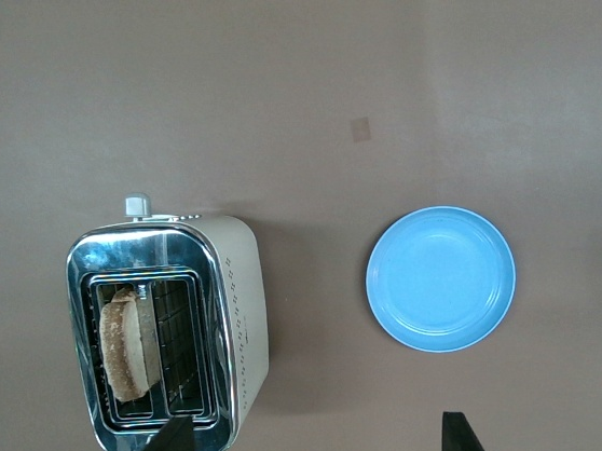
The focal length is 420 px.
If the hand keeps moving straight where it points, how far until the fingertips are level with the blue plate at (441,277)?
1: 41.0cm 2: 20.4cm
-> 1
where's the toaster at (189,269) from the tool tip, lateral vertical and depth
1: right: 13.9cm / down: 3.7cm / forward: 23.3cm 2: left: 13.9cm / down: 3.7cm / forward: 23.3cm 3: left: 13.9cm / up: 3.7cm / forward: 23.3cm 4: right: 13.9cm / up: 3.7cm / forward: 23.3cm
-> 3
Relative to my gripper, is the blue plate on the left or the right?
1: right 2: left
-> 1
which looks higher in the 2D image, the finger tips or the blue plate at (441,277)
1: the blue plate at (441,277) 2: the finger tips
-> 1
